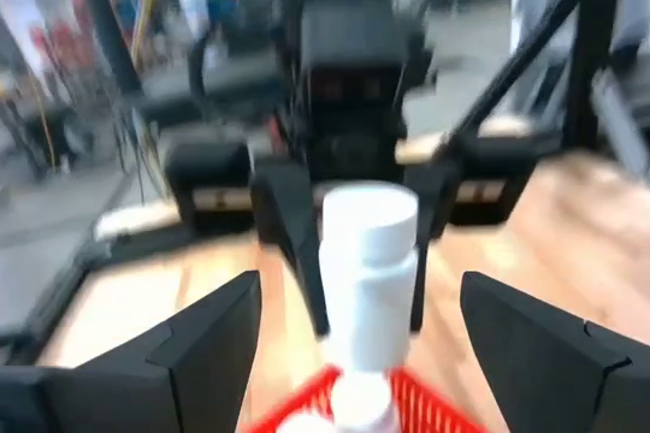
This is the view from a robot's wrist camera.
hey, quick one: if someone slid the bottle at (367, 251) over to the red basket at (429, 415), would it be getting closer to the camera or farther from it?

farther

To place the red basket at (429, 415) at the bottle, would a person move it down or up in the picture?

up

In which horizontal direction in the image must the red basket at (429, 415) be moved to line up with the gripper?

left

